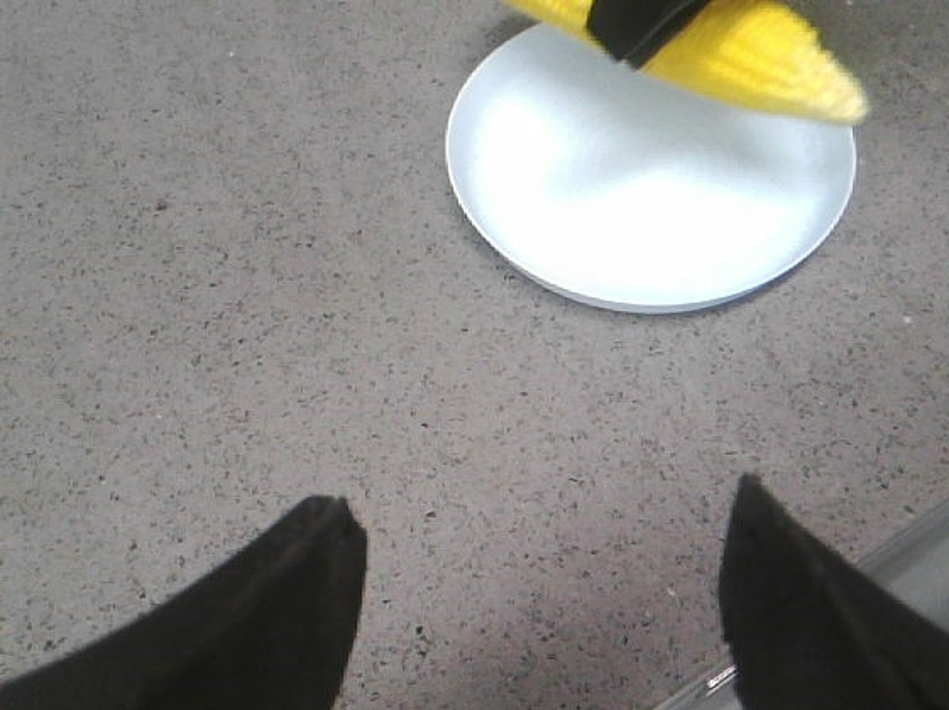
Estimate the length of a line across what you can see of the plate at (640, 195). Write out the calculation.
Real span ≈ 17.2 cm
Opposite edges: (448, 124), (814, 248)
Span in pixels = √((814 - 448)² + (248 - 124)²) = 386 px
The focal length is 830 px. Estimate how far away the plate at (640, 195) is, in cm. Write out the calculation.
Depth = focal length · real span / span in pixels = 830 · 17.2 / 386 = 37.0 cm
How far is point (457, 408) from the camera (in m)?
0.331
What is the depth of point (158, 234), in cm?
37.8
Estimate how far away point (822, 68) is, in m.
0.310
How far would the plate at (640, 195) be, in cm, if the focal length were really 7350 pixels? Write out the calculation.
Depth = focal length · real span / span in pixels = 7350 · 17.2 / 386 = 327.5 cm
